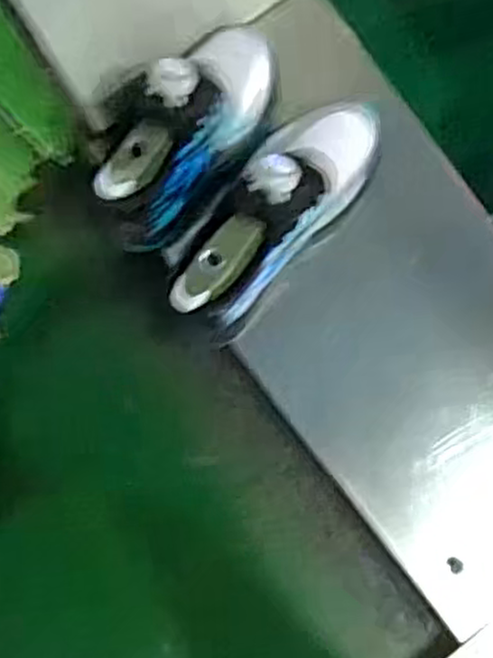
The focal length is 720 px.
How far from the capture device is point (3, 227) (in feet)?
2.010

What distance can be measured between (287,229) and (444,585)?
0.325 m

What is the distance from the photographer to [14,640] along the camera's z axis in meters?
0.648

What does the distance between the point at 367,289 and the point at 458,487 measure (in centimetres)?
18.7

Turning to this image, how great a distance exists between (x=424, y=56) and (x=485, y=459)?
0.838m

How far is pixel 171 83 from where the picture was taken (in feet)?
1.738

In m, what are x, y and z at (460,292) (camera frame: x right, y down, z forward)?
(0.181, -0.029, 0.597)

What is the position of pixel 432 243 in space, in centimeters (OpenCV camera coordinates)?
(15.5, -6.9, 59.7)

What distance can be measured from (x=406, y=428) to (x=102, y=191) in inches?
12.05

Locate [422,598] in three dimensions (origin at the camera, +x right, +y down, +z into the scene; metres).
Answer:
(0.152, 0.233, 0.584)

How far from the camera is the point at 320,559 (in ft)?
2.033

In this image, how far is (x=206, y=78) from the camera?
569 millimetres

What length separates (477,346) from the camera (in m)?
0.596

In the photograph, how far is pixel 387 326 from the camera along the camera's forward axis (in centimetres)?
60.5

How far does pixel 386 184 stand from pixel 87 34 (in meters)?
0.248

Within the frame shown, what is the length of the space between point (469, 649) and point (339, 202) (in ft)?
1.271

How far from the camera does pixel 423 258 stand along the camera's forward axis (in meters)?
0.597

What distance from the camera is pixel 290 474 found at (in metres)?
0.616
